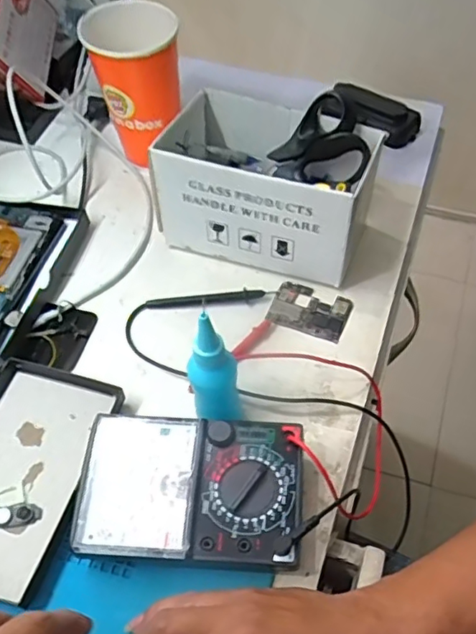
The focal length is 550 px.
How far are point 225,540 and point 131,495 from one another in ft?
0.23

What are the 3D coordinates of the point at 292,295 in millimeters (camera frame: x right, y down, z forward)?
(50, -17, 511)

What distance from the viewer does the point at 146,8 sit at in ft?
1.84

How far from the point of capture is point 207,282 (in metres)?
0.52

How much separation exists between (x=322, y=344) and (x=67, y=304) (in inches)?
9.09

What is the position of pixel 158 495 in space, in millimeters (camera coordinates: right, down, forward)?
(-54, 121, 363)

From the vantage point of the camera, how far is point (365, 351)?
0.47m

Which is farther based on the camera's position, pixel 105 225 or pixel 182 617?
pixel 105 225

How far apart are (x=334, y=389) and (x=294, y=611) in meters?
0.19

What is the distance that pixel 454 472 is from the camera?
1.16 meters

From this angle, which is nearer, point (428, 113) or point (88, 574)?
point (88, 574)

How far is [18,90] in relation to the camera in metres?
0.66

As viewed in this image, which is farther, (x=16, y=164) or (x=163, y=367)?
(x=16, y=164)

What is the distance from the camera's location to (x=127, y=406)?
17.73 inches

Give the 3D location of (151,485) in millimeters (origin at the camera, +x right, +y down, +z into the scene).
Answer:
(-59, 116, 366)

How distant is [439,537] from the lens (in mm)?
1065

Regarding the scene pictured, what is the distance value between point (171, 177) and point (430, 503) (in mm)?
906

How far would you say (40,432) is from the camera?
425 millimetres

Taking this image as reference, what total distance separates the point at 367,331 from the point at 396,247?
11.0 centimetres

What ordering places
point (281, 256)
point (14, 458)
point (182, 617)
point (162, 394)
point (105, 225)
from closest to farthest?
1. point (182, 617)
2. point (14, 458)
3. point (162, 394)
4. point (281, 256)
5. point (105, 225)

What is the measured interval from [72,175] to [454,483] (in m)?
0.96

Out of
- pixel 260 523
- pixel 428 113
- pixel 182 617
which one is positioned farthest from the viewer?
pixel 428 113

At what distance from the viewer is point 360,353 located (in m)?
0.47
